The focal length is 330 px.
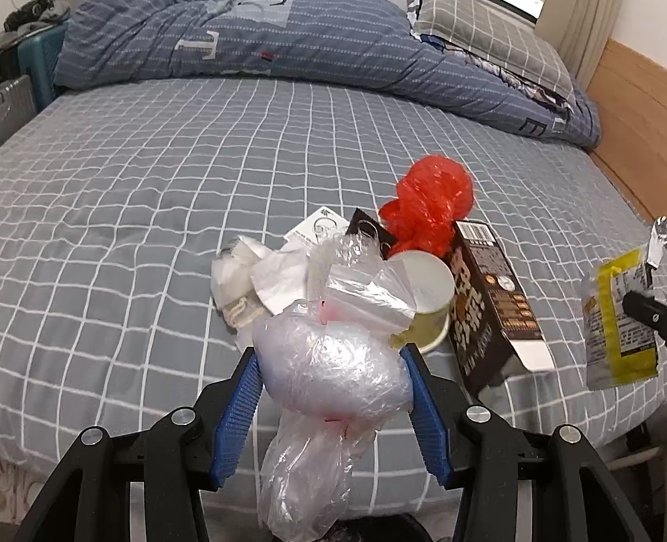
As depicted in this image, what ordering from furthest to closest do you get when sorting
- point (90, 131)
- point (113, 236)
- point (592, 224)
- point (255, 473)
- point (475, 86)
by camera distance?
point (475, 86), point (592, 224), point (90, 131), point (113, 236), point (255, 473)

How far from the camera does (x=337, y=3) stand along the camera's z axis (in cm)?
70.9

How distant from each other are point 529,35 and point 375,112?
0.857 m

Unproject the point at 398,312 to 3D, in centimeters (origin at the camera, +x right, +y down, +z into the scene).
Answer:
(2.2, 1.4, 10.9)

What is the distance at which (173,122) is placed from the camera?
561 millimetres

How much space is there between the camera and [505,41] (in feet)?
2.549

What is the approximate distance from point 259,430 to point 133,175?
41.2cm

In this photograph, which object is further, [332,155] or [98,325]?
[332,155]

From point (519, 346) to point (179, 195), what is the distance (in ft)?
1.396

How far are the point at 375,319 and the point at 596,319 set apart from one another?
0.228 metres

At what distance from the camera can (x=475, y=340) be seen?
0.264 metres

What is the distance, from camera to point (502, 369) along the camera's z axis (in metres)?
0.229

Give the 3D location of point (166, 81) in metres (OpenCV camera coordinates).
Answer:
(-0.482, -0.556, 0.737)

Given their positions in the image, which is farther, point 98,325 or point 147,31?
point 147,31

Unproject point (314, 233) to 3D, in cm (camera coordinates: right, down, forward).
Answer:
(-2.0, -3.9, 33.9)

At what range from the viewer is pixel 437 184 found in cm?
31.1

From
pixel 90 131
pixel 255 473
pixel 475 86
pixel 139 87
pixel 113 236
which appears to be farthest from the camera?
pixel 475 86

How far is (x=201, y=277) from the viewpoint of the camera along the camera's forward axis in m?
0.315

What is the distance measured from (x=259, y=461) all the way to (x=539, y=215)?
0.632 metres

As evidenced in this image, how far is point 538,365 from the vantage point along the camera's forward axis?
197 millimetres

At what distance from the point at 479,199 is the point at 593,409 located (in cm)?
40.5

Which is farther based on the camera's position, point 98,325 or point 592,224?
point 592,224

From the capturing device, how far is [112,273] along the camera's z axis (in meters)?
0.293
